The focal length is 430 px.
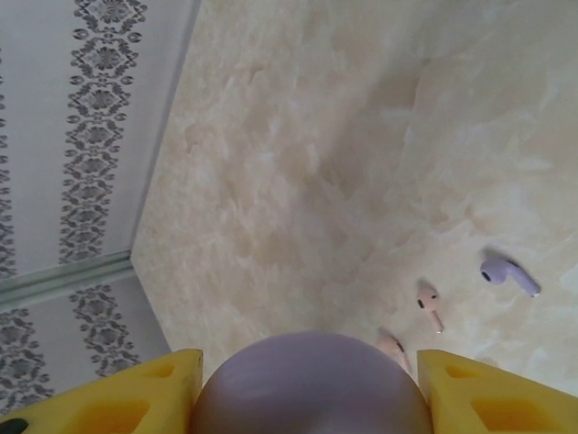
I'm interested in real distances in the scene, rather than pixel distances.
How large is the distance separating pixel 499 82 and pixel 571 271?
10.8 cm

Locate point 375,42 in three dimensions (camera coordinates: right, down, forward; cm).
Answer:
(5.8, -11.7, 28.5)

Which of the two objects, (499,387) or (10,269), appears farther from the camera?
(10,269)

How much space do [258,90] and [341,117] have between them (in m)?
0.11

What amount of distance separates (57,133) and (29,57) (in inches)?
4.49

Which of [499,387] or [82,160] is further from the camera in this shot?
[82,160]

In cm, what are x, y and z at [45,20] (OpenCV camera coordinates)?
(-23.5, -19.0, 42.2)

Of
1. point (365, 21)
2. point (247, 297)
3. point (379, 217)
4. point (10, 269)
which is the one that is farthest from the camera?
point (10, 269)

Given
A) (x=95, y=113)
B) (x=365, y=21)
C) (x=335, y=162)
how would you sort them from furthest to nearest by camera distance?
(x=95, y=113) > (x=335, y=162) > (x=365, y=21)

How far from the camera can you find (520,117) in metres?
0.22

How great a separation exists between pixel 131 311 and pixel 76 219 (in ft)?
0.70

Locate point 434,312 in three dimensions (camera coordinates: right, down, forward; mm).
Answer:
(100, 66, 293)

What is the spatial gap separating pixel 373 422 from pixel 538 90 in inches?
8.07

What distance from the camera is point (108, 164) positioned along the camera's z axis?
24.75 inches

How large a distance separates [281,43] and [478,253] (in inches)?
9.03

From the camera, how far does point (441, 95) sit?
0.839ft

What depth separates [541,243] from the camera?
0.23 meters

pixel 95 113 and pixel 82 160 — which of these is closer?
pixel 95 113

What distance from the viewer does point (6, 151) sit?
0.52 meters

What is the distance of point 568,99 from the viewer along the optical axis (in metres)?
0.20

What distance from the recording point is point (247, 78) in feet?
1.33

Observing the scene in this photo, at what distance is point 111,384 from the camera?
7.7 cm

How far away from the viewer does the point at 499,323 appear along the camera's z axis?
0.26 m
